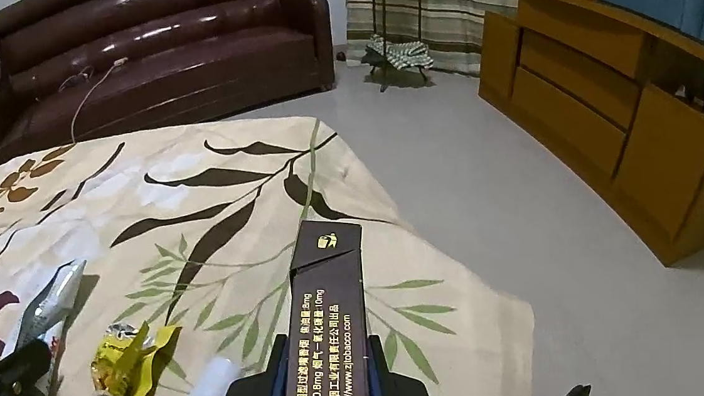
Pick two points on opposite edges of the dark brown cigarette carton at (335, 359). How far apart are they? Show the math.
Actual size ≈ 2.2 cm
Edge pixels: (288, 357), (367, 361)
Apparent size = √((367 - 288)² + (361 - 357)²) = 79 px
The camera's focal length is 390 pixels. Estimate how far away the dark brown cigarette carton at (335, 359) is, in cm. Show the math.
Depth = focal length × actual size / apparent size = 390 × 2.2 / 79 = 10.9 cm
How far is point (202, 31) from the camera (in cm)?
183.6
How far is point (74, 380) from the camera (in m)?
0.163
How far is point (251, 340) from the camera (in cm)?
17.8
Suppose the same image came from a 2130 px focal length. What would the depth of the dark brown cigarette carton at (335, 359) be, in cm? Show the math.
Depth = focal length × actual size / apparent size = 2130 × 2.2 / 79 = 59.3 cm
